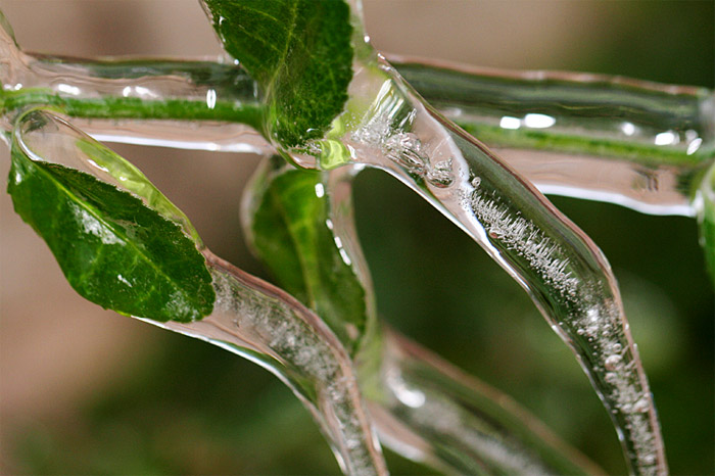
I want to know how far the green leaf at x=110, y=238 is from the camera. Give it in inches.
4.9 inches
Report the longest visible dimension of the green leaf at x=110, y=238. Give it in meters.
0.027 meters
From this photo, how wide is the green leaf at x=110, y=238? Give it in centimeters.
1.4 centimeters
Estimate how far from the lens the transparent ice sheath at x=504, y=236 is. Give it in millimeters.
120 millimeters
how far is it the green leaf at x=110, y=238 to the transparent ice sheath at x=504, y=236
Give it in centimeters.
4.2 centimeters
